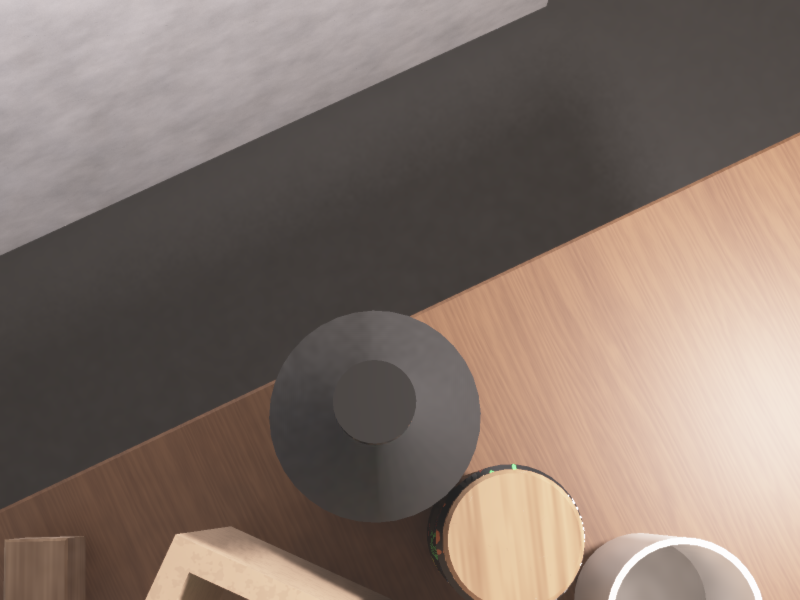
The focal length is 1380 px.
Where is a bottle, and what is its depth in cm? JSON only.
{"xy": [374, 416], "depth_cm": 49.7}
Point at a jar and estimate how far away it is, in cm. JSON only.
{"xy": [507, 535], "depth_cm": 65.0}
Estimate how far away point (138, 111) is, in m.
1.221
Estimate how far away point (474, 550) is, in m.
0.649
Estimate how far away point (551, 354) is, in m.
0.814
